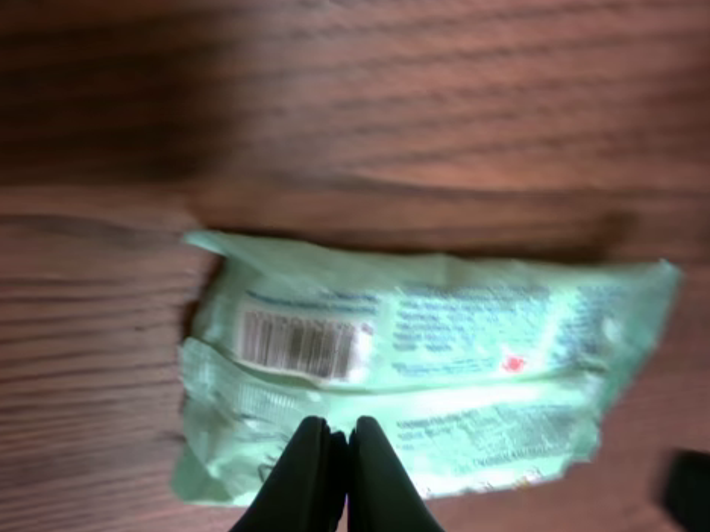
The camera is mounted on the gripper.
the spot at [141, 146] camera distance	0.10m
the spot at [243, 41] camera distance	0.10m
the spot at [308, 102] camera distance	0.11m
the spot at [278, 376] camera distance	0.11m
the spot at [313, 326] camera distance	0.11m
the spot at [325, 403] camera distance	0.11m
